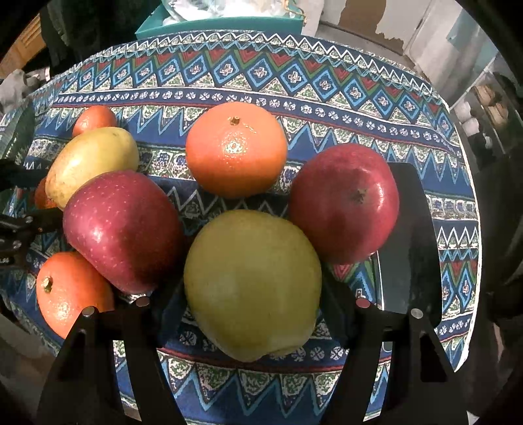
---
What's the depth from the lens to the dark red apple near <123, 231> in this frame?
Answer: 2.9 inches
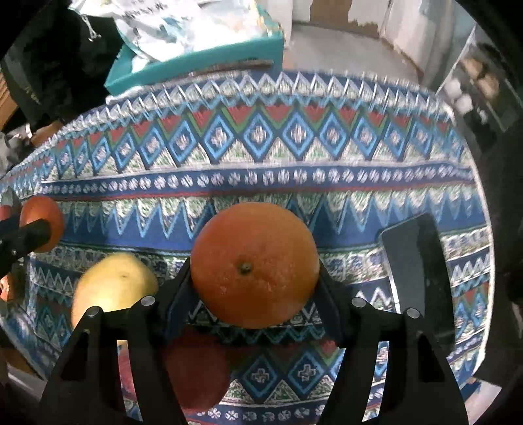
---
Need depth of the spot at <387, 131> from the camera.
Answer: 6.4 inches
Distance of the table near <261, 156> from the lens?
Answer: 6.8 inches
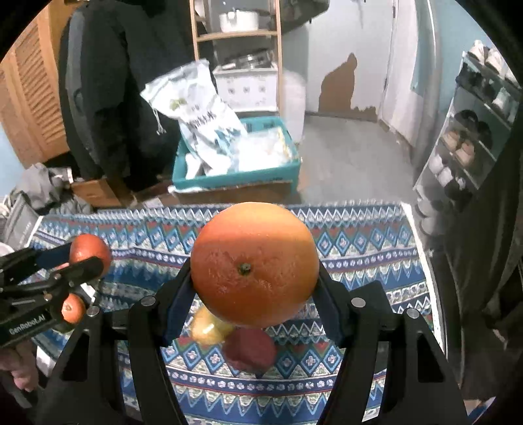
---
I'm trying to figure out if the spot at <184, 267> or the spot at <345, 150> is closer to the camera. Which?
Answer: The spot at <184, 267>
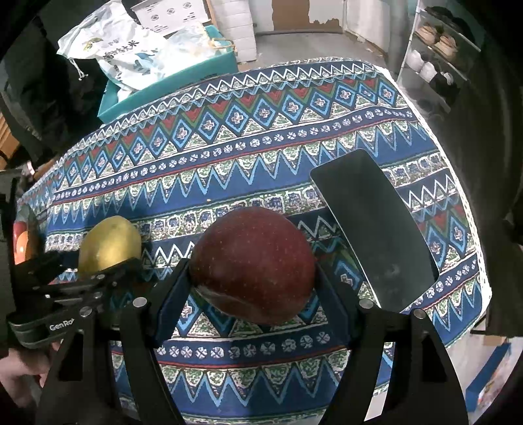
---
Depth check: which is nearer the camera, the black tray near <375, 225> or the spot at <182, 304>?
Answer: The spot at <182, 304>
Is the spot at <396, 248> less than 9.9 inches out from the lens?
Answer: Yes
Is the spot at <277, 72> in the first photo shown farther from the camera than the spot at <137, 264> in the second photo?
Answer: Yes
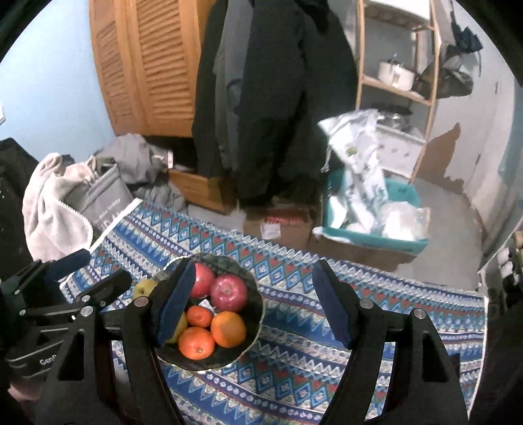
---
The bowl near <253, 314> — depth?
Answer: 12.6 inches
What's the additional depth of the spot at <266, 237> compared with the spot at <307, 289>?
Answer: 16.5 inches
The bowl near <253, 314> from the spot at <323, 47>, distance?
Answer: 26.7 inches
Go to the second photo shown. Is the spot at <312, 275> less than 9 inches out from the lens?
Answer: Yes
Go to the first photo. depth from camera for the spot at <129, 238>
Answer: 3.0 inches
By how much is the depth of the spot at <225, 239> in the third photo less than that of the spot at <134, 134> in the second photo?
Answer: 3.5 inches
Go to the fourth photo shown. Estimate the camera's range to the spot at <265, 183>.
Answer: 7.9 inches
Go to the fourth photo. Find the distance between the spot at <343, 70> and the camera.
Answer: 8.4 inches
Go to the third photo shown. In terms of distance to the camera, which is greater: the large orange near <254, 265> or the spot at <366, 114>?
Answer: The spot at <366, 114>
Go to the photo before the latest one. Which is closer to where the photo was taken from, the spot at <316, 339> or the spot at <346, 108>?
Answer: The spot at <316, 339>
